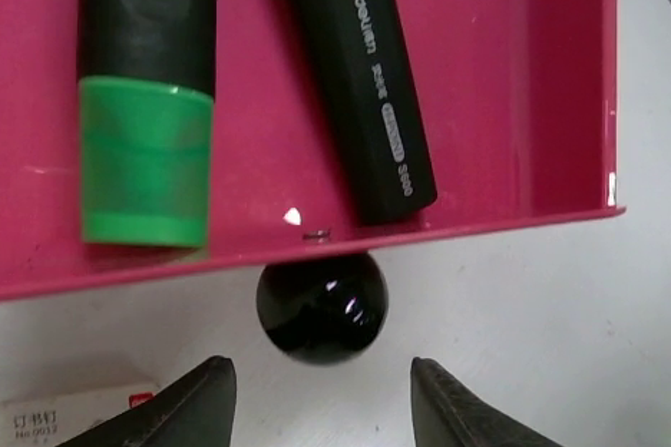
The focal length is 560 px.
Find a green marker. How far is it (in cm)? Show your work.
Location: (146, 23)
Edges: (81, 101), (212, 101)
Size in pixels = 212 − 81 = 131 px
Actual size ≈ 2.6 cm
Distance from the camera = focal length × actual size ÷ size in pixels = 560 × 2.6 ÷ 131 = 11.1 cm
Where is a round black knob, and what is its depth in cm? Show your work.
Location: (321, 310)
Edges: (260, 319), (388, 303)
Size in pixels = √((388 − 260)² + (319 − 303)²) = 129 px
Actual size ≈ 3.0 cm
Distance from the camera = focal length × actual size ÷ size in pixels = 560 × 3.0 ÷ 129 = 13.0 cm
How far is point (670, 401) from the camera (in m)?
0.340
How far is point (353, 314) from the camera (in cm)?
12.5
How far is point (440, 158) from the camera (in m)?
0.162
